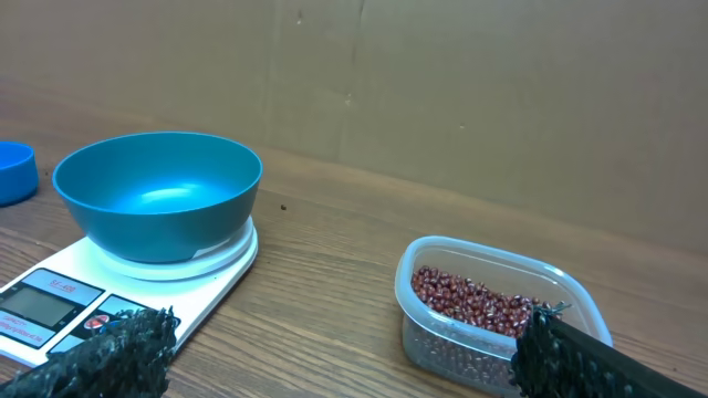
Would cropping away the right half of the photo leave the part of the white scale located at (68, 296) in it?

Yes.

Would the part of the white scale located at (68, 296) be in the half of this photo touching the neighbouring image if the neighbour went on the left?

Yes.

